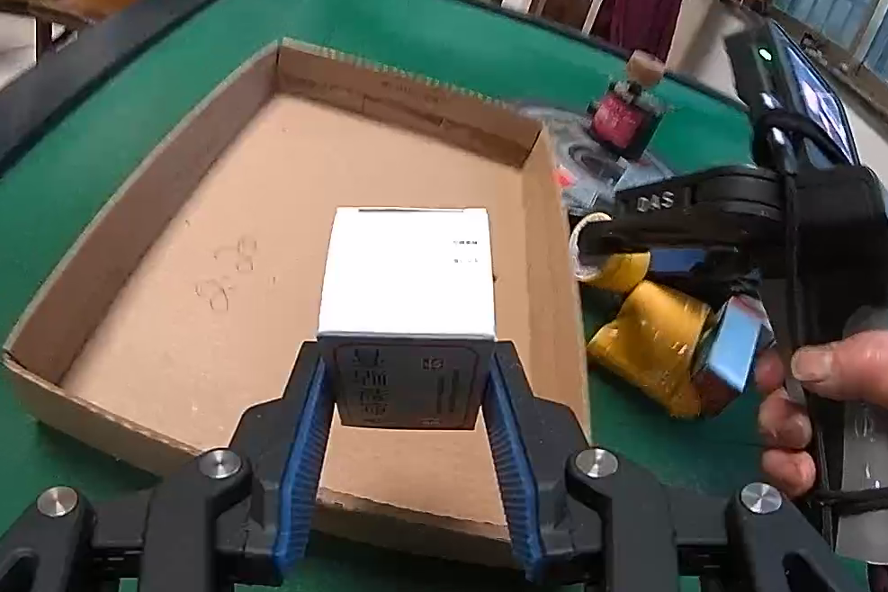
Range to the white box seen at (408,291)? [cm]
I'd say 11.2 cm.

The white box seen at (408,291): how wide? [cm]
About 3.5 cm across.

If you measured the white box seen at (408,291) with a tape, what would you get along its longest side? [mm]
53 mm or so.

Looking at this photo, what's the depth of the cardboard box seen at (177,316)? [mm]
The cardboard box seen at (177,316) sits about 220 mm away.

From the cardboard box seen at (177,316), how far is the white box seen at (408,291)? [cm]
Straight line: 14.9 cm.

